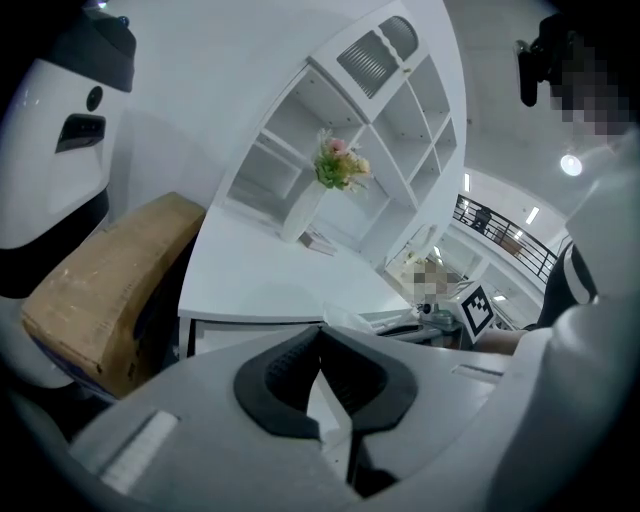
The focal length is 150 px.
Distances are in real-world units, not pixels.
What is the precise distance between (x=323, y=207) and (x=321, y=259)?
0.440 m

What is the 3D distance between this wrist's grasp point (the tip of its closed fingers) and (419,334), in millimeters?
154

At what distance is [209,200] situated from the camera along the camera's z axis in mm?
546

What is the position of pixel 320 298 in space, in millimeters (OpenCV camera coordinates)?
(-1, 99, 327)

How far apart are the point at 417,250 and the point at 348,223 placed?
4.746ft

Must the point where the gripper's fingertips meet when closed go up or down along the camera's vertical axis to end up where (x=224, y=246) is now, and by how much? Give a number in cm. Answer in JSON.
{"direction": "up", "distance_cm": 6.8}

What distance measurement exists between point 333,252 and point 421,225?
1.526 m

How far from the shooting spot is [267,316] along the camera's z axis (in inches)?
7.89

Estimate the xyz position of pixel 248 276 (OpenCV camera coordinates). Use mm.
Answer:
(-126, 39, 245)

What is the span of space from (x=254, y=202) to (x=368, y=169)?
0.487m

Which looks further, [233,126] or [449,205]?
[449,205]

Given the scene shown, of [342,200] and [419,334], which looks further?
[342,200]

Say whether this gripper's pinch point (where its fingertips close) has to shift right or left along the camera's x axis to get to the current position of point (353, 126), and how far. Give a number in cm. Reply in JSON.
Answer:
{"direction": "right", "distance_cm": 11.8}

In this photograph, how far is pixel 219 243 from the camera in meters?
0.266

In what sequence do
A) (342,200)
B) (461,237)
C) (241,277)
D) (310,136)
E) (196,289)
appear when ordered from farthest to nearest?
1. (461,237)
2. (342,200)
3. (310,136)
4. (241,277)
5. (196,289)

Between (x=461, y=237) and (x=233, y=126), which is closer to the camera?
(x=233, y=126)

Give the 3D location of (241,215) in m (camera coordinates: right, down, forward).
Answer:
(-0.253, -0.123, 0.439)

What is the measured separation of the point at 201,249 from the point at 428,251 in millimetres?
2752

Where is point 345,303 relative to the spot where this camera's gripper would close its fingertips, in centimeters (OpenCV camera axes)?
(5.5, 7.4, 26.4)

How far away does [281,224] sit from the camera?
603mm

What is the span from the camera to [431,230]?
181.6 centimetres

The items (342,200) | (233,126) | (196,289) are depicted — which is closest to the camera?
(196,289)

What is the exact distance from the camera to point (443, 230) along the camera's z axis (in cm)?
211.9

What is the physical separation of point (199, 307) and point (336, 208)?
893 mm

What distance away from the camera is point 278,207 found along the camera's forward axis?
726mm

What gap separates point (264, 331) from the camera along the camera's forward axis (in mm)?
309

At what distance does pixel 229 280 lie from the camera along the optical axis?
0.210 m
